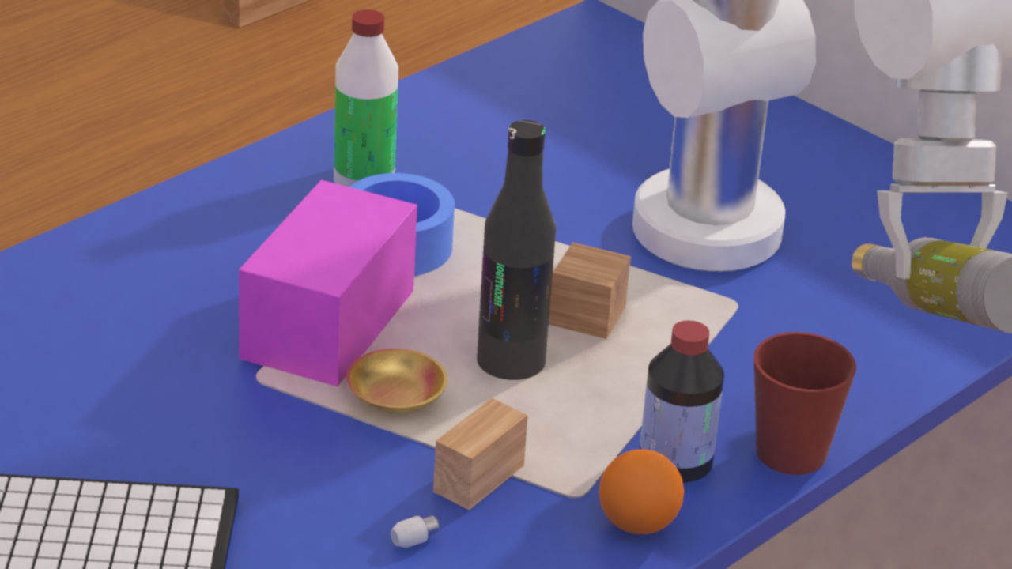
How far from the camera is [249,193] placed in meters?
2.319

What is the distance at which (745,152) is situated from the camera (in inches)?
87.18

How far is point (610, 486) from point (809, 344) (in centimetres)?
22.9

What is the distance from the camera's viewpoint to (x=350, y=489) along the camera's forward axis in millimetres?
1954

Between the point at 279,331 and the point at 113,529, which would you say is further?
the point at 279,331

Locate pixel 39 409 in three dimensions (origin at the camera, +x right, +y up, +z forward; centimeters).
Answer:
(-38.7, -10.4, 201.9)

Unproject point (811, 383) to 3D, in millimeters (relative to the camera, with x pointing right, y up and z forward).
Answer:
(254, -82, 2023)

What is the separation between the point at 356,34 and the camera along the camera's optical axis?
2.253 m

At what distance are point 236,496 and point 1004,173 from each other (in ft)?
2.884

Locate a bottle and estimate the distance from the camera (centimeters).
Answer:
[684, 401], 193.9 centimeters

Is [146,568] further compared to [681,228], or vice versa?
[681,228]

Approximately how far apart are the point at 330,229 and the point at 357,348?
0.347ft

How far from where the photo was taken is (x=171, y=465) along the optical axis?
6.457 ft

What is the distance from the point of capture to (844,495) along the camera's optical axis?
270.6 centimetres

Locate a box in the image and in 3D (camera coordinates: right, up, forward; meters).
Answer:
[326,282], at (-0.149, 0.002, 2.030)

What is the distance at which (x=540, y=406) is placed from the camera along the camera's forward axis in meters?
2.058

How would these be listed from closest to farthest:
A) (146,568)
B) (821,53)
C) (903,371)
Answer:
(146,568)
(903,371)
(821,53)

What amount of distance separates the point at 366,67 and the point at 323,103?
178.2 centimetres

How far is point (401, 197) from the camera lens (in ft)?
7.439
